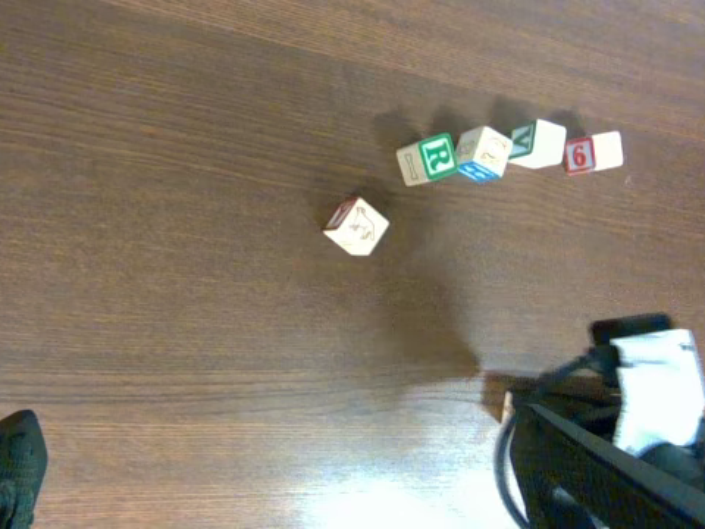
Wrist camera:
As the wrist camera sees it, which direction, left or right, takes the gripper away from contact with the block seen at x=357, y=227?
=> left
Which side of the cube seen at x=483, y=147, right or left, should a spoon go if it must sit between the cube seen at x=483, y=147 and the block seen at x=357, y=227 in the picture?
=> left
